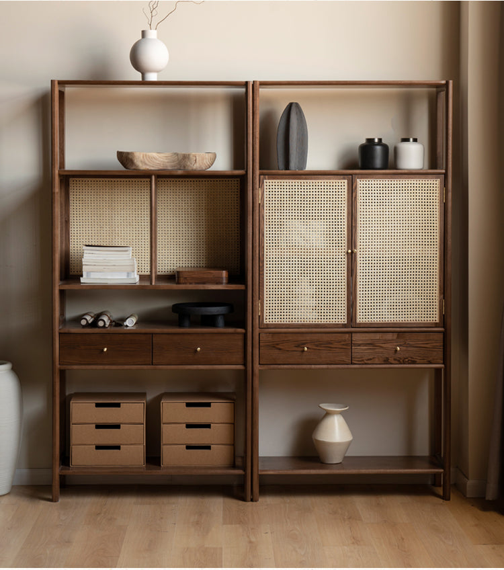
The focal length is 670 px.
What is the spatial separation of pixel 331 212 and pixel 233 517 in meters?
1.50

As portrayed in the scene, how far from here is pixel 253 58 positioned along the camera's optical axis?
3500 mm

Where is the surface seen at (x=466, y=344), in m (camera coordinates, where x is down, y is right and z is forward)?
(0.31, 1.10, 3.47)

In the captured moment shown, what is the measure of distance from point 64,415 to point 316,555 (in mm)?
1530

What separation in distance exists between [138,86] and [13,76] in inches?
26.6

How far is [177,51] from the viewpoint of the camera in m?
3.49

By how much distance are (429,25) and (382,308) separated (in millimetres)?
1519

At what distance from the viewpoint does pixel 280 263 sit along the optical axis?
10.6 feet

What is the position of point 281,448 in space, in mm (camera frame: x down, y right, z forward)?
(876, 161, 3615)

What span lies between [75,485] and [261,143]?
2.04 metres

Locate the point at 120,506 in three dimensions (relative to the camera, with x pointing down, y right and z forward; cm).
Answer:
(107, -64, 326)

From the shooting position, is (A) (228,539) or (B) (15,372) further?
(B) (15,372)

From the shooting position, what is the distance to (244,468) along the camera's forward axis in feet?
10.9

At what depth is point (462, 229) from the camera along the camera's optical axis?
11.5 ft

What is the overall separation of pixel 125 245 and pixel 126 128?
61cm

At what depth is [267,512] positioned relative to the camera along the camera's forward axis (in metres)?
3.17

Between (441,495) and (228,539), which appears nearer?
(228,539)

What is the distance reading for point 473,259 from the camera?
3.40 meters

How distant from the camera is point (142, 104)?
351 centimetres

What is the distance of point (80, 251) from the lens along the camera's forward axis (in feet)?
11.6
